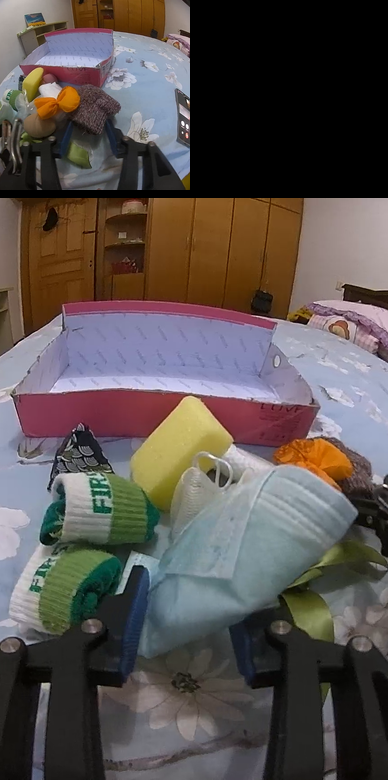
I'd like the distance from the camera to the brown knitted sock at <95, 108>. -> Approximately 0.12 metres.
What's the camera-distance offset of the spot at <78, 39> beyond the spot at <103, 82>? -> Approximately 0.08 metres.
the camera and the spot at <59, 164> less than 0.07 metres apart? True or false? -> False.
